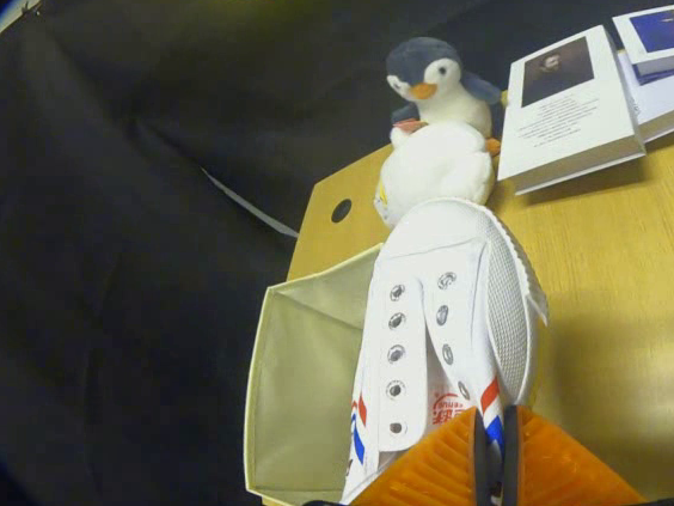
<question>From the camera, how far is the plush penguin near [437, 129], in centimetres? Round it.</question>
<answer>Approximately 40 cm.</answer>
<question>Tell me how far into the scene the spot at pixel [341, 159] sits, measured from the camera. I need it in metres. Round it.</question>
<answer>Approximately 0.87 m.</answer>
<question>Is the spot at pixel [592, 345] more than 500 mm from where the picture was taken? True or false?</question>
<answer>False.</answer>
